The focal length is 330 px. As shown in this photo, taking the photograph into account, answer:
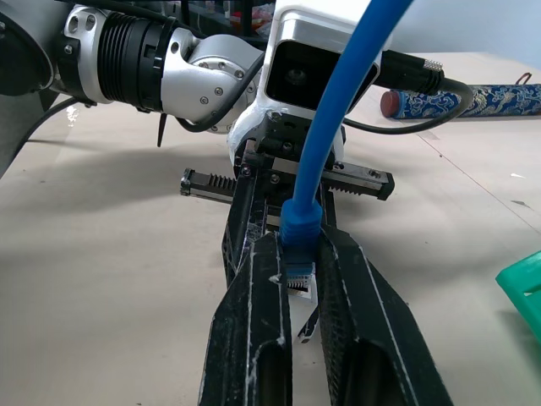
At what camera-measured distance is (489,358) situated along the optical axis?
163 millimetres

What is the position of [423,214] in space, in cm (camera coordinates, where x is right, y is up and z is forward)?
(11.8, -0.7, 24.8)

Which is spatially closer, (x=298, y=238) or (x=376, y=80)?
(x=298, y=238)

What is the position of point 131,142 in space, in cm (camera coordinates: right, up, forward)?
(-12.5, 5.8, 31.1)

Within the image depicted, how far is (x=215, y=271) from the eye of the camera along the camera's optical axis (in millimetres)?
195

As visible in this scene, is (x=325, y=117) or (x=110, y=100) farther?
(x=110, y=100)

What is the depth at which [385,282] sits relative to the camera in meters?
0.069

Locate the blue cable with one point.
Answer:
[339, 110]

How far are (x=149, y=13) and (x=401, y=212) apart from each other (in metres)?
0.217

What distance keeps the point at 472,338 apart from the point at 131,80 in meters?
0.242

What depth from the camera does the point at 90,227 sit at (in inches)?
8.68

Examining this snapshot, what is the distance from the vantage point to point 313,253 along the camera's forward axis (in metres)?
0.091

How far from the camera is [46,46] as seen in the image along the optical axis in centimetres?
19.1

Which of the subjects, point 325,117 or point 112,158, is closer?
point 325,117

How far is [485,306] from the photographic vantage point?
0.609 feet

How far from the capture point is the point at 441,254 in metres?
0.216

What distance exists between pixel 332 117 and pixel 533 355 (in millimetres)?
181

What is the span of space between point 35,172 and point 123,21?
0.488ft
